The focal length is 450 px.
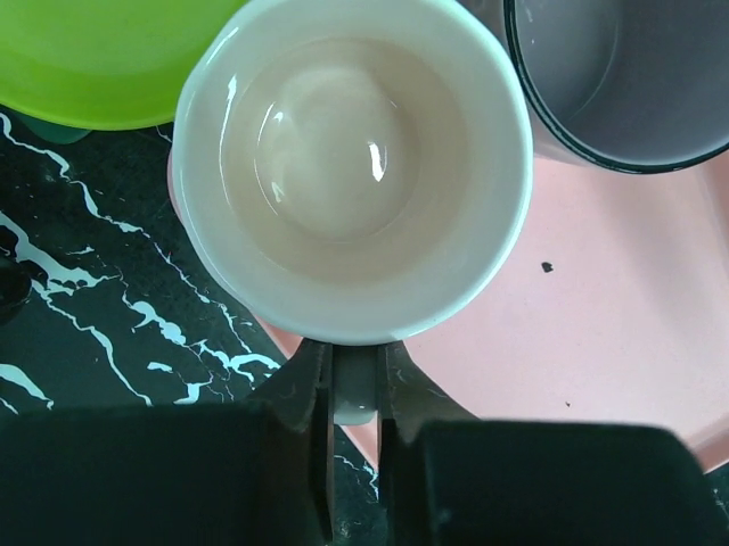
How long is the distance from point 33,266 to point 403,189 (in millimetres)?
167

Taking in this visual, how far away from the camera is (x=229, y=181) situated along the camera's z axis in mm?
111

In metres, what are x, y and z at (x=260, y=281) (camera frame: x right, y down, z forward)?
(-0.027, 0.001, 0.115)

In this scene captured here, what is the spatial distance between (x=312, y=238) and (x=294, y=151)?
1.02 inches

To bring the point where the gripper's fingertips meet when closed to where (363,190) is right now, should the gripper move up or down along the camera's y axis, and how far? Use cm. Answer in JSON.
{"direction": "up", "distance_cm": 4.5}

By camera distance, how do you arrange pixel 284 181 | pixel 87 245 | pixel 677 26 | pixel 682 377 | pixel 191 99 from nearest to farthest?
pixel 191 99 → pixel 284 181 → pixel 677 26 → pixel 87 245 → pixel 682 377

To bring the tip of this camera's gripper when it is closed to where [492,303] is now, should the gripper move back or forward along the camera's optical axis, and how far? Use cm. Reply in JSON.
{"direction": "forward", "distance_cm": 6.9}

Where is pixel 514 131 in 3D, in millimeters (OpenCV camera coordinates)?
(35, -34, 104)

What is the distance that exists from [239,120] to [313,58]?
2.4 centimetres

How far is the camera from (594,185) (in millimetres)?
206

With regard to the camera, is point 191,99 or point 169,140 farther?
point 169,140

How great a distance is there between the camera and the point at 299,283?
123 mm

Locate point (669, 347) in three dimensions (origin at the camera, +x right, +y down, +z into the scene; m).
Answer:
(0.165, 0.038, 0.240)

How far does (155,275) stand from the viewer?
0.20 m

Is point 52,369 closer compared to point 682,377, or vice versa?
point 52,369

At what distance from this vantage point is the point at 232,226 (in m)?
0.11

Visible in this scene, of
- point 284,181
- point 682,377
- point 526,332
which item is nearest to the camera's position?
point 284,181

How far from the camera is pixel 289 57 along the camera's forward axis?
108 mm

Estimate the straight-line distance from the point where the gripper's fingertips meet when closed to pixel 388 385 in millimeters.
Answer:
61

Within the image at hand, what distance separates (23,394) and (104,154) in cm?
12.2

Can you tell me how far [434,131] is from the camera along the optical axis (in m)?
0.12

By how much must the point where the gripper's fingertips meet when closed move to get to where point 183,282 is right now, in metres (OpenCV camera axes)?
(-0.081, -0.017, 0.051)

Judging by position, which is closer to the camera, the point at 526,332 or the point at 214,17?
the point at 214,17

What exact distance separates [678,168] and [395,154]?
7.7 centimetres

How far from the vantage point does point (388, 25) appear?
10.1cm

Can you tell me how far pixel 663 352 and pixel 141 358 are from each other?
0.888 ft

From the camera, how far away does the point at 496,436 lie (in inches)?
1.57
